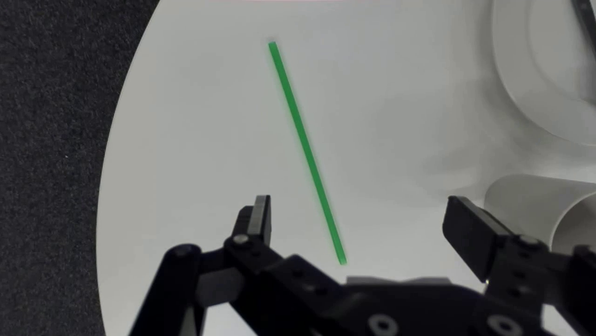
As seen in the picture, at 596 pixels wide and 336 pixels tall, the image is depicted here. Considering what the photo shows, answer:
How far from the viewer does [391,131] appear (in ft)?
1.10

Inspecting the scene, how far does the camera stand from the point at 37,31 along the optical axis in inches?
39.72

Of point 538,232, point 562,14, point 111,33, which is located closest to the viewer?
point 538,232

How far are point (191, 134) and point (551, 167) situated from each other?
15.18 inches

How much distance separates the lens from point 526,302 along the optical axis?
0.08 meters

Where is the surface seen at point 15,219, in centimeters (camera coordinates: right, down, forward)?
(-98.4, 18.2, 113.2)

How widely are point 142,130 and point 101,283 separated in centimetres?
18.9

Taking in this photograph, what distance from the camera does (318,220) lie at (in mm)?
355

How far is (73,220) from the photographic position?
1131 millimetres

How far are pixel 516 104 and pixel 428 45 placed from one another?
0.10m

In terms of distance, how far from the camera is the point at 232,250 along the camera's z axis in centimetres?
10.9

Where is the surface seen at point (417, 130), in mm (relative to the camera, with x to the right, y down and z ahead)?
(131, -39, 335)

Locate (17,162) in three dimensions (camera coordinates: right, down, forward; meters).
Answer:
(-0.942, -0.017, 1.092)

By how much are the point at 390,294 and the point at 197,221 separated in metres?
0.30

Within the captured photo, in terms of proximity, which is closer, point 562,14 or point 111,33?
point 562,14

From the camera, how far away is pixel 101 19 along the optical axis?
100.0 centimetres

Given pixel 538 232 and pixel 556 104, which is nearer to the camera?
pixel 538 232

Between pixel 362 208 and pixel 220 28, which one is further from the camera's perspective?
pixel 362 208

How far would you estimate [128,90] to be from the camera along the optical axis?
329 mm

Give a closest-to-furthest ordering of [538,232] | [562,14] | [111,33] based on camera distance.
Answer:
[538,232]
[562,14]
[111,33]

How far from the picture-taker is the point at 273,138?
1.108 ft

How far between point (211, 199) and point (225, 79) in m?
0.13

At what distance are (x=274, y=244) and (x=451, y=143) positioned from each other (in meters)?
0.22
